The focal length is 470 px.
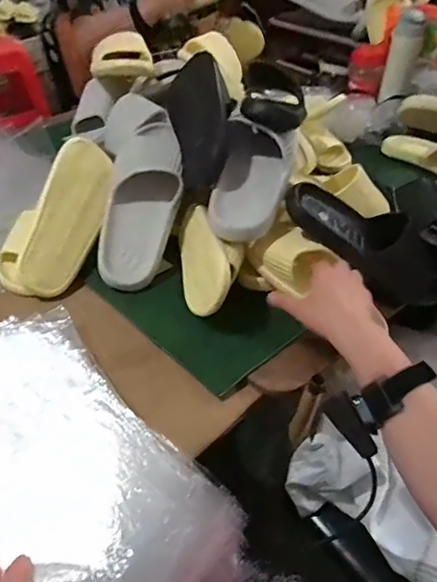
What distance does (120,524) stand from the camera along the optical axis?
441 mm

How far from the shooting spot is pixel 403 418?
436 mm

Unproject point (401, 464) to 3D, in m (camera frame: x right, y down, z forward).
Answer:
(0.174, 0.166, 0.439)

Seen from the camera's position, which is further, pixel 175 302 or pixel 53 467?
pixel 175 302

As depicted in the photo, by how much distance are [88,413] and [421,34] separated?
118.6 centimetres

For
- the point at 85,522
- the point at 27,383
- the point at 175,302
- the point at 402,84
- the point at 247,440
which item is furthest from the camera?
the point at 402,84

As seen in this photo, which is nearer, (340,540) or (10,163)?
(340,540)

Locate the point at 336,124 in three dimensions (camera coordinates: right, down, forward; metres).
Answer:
(0.273, -0.384, 1.127)

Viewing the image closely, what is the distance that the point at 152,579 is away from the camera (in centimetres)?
41.7

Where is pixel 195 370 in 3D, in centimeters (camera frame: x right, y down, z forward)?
(-3.1, 10.7, 62.5)

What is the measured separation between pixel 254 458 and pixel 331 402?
0.383m

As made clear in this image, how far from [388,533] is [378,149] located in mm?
867

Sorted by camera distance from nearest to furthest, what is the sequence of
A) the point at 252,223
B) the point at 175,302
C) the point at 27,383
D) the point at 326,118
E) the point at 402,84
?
the point at 27,383 → the point at 252,223 → the point at 175,302 → the point at 326,118 → the point at 402,84

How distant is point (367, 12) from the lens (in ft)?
4.438

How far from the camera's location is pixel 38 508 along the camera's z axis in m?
0.459

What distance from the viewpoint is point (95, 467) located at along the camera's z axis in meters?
0.481

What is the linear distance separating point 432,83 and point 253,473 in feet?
3.488

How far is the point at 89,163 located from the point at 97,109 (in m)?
0.230

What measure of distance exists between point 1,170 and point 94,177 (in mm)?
238

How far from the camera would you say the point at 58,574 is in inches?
16.16

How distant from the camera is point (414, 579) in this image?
24.25 inches

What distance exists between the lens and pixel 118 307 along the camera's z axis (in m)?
0.719

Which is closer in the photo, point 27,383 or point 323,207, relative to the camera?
point 27,383
